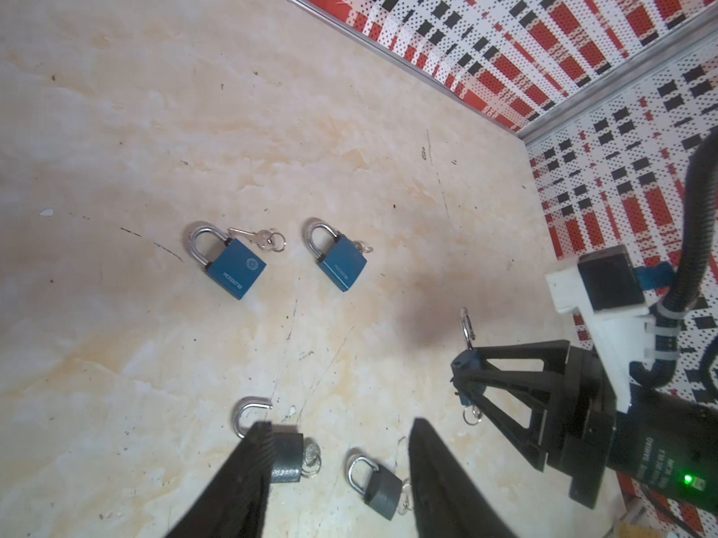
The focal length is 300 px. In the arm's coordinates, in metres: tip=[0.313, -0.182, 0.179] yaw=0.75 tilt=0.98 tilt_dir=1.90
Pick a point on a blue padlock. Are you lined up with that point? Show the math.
Blue padlock: at (341, 262)
Spot straight below the gripper: (218, 420)
Offset right in the image ~ 0.096 m
Offset up in the image ~ 0.133 m
Image right, in the arm's axes = (cos(yaw), sin(yaw)) = (cos(0.75), sin(0.75)) = (0.732, 0.682)
Image up, in the arm's axes = (-sin(yaw), cos(yaw)) = (-0.682, 0.732)
Move = offset right * image right + offset up * image up = 0.096 * (0.732, 0.682) + 0.133 * (-0.682, 0.732) = (-0.020, 0.163) m
Target = tip + move = (0.313, -0.182) + (-0.020, 0.163) = (0.293, -0.019) m
Length of the move = sqrt((-0.020)**2 + 0.163**2) = 0.164 m
Lined up (within 0.02 m)? 0.164 >= 0.02, so no
